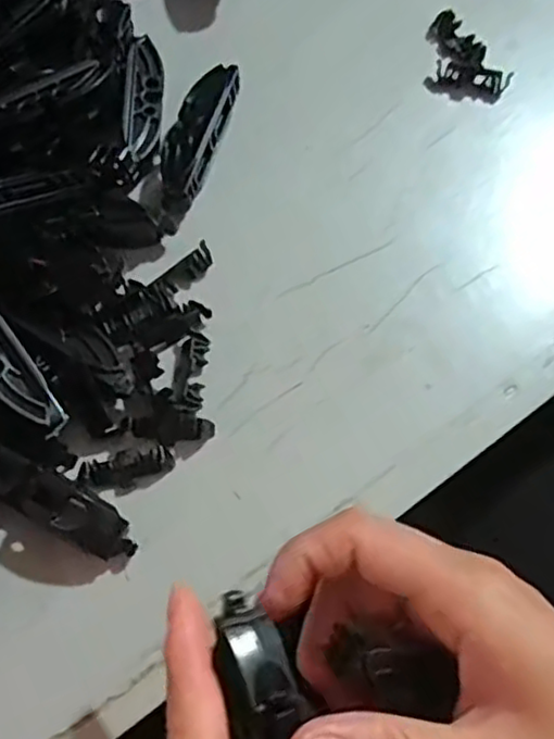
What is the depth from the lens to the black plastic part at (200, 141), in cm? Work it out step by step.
Edges: (222, 65), (171, 194)
True span parallel to the image plane ≈ 6.2 cm
Apparent span = √((222 - 171)² + (194 - 65)²) = 139 px
Focal length ≈ 720 px
Distance = focal length × true span / apparent span = 720 × 6.2 / 139 = 32.1 cm
